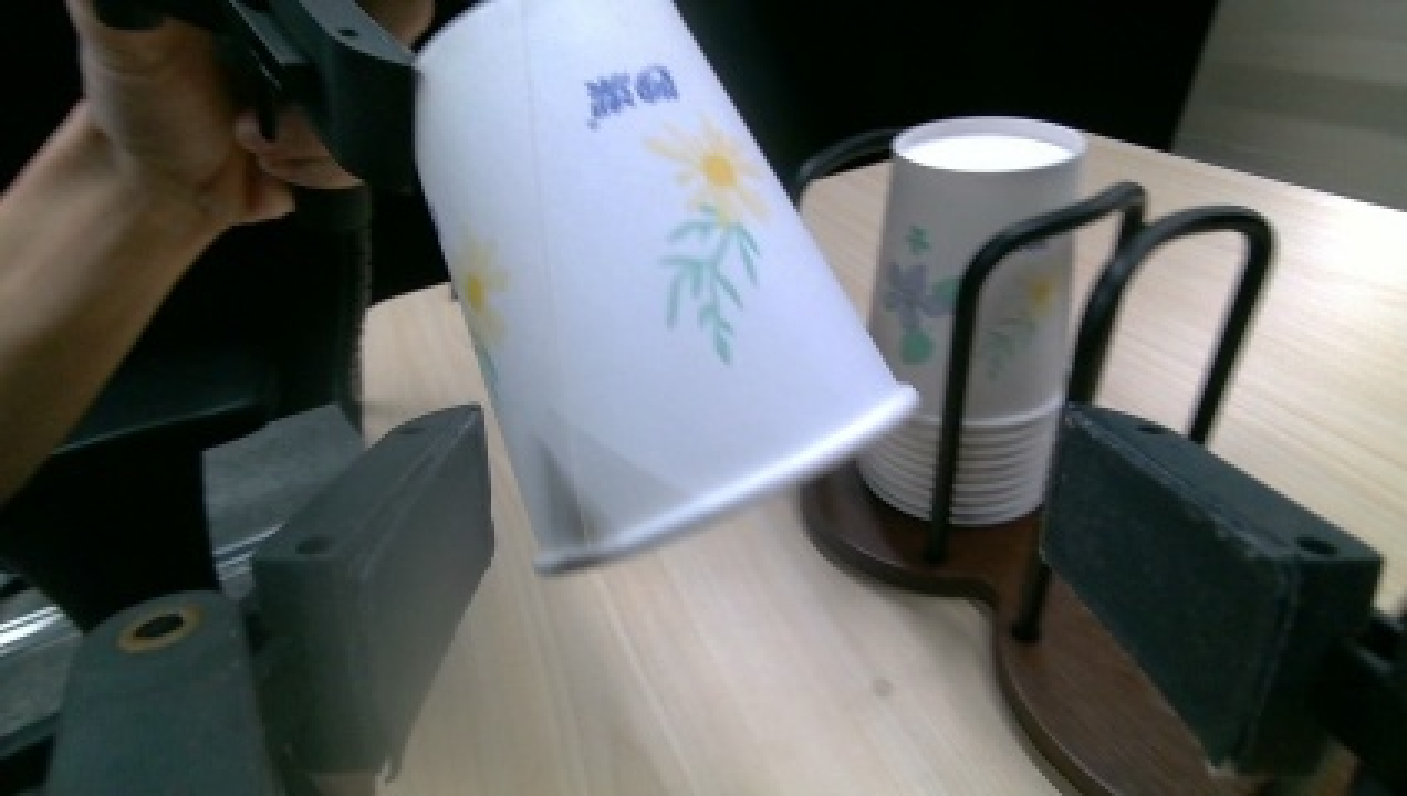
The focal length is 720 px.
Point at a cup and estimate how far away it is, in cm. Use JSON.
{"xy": [691, 379], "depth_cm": 9.3}
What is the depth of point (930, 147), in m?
0.217
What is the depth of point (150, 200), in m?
0.225
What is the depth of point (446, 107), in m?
0.105
